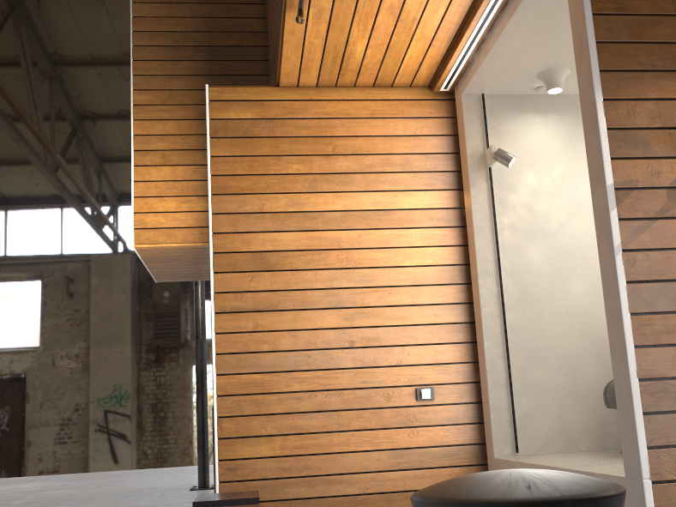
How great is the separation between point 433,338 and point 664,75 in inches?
91.5

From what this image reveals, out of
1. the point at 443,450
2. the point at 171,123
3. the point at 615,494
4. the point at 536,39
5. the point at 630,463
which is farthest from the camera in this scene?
the point at 171,123

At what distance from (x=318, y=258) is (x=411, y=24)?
1.60m

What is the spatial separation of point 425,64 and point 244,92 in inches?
49.6

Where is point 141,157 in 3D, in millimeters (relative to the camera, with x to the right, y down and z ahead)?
(-1631, -795, 6335)

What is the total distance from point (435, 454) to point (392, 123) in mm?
2282

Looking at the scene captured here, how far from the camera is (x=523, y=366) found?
4.92 metres

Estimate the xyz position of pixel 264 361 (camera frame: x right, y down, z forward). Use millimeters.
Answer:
(-476, 702, 4915)

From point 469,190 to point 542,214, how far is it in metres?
0.53

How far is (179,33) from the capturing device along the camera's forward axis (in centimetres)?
661

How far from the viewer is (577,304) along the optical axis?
505 centimetres

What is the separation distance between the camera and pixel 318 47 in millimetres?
4816

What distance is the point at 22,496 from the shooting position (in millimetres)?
9826

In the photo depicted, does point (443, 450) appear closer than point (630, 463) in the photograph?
No

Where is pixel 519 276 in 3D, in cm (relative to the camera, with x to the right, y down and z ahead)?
(121, 15, 505)

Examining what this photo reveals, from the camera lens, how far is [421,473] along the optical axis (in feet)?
16.0

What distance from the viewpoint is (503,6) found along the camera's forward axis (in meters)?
4.33

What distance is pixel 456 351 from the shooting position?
16.7 ft

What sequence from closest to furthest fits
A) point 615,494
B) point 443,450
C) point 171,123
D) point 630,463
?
point 615,494
point 630,463
point 443,450
point 171,123

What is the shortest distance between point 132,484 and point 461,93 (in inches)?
317

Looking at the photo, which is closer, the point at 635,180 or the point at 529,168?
the point at 635,180

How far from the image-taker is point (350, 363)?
497 centimetres

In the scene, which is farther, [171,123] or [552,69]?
[171,123]
